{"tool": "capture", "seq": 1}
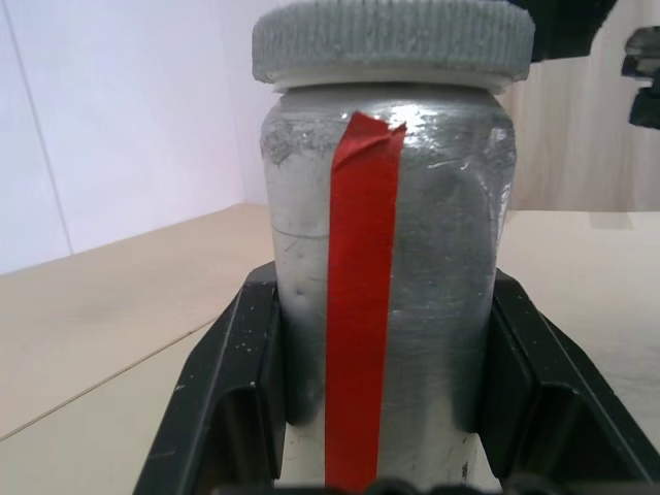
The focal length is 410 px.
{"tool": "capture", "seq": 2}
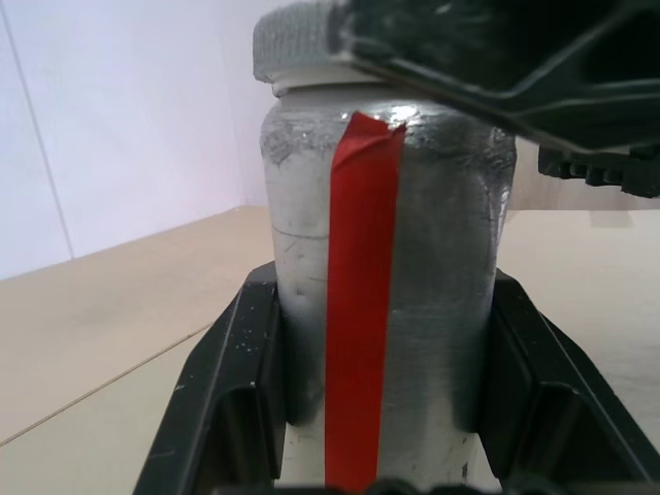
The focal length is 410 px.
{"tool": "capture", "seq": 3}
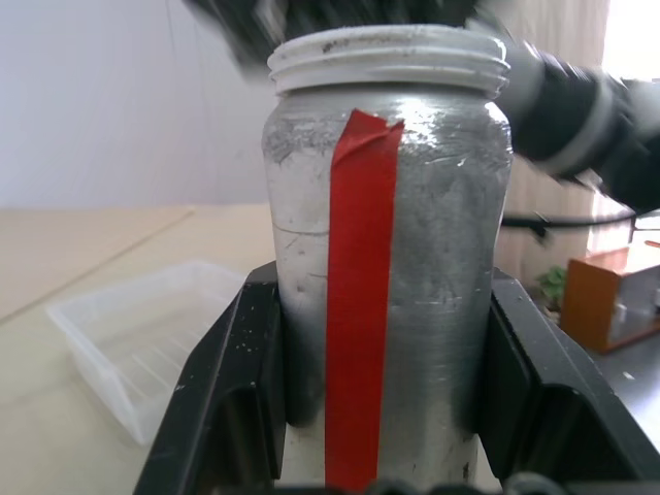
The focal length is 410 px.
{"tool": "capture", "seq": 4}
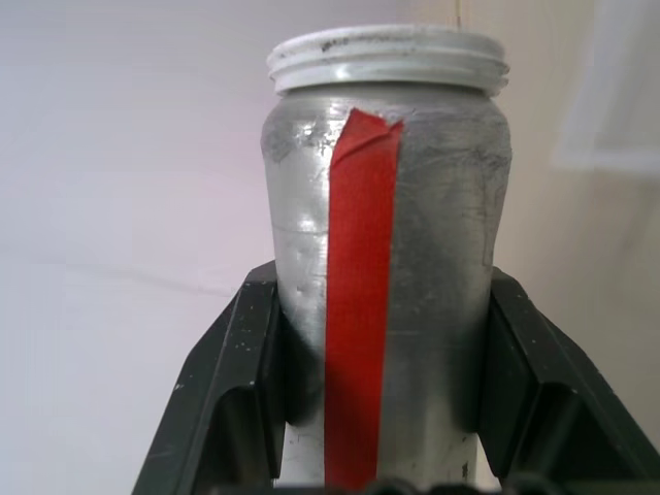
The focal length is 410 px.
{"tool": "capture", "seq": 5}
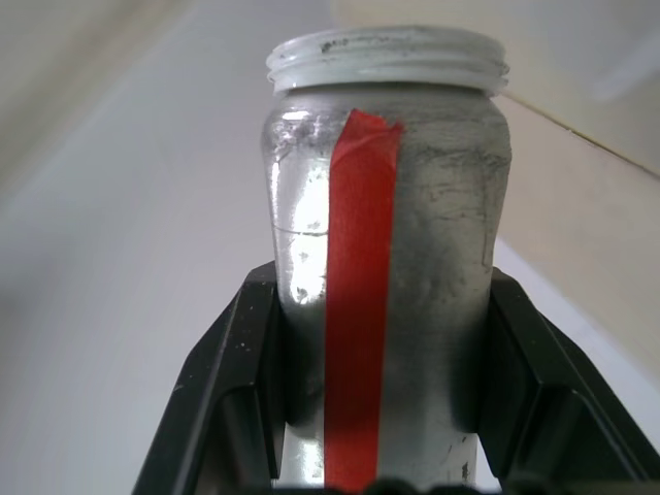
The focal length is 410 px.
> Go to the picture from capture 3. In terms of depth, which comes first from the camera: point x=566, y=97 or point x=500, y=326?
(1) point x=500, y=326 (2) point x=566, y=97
(1)
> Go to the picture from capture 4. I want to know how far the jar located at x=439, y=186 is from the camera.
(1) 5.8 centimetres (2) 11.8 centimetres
(1)
